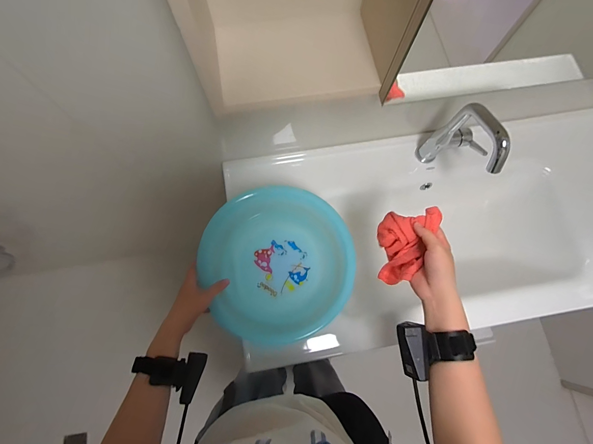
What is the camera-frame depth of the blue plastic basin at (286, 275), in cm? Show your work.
Edges: (195, 264), (356, 264)
True size parallel to the image plane: about 33.0 cm
Size in the image = 356 - 195 = 161 px
Focal length: about 290 px
Distance from the camera = focal length * true size / size in the image = 290 * 33.0 / 161 = 59.4 cm
